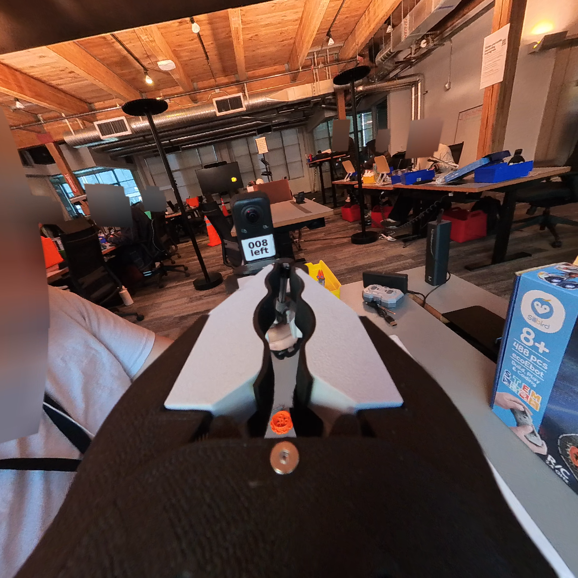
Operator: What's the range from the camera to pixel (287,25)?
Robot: 171.8 inches.
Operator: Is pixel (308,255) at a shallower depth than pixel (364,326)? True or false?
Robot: False.
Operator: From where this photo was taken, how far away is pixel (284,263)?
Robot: 5.7 inches.
